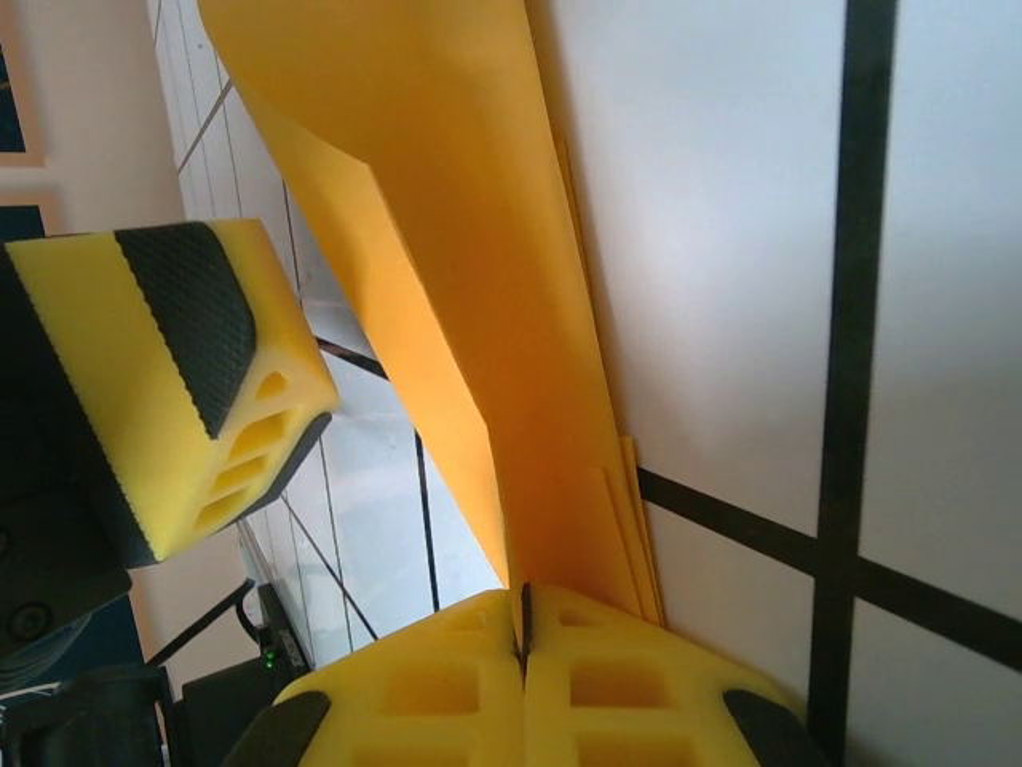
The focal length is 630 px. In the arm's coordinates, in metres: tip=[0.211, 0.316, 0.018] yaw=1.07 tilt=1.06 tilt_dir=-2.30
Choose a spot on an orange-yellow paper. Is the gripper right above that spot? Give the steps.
Orange-yellow paper: pixel (400, 111)
Going straight down, the gripper lands at: (575, 604)
Gap right in the picture ≈ -0.010 m
Gap up in the picture ≈ 0.071 m
Picture right, in the arm's axes = (cos(yaw), sin(yaw)) = (cos(1.07), sin(1.07)) = (0.480, 0.877)
Picture up, in the arm's axes = (-sin(yaw), cos(yaw)) = (-0.877, 0.480)
Move = gap right × picture right + gap up × picture up = -0.010 × (0.480, 0.877) + 0.071 × (-0.877, 0.480) = (-0.067, 0.025) m
New position = tip + move = (0.211, 0.316) + (-0.067, 0.025) = (0.144, 0.341) m
Distance to move = √((-0.067)² + 0.025²) = 0.072 m
Lined up (within 0.02 m)? 0.072 ≥ 0.02, so no
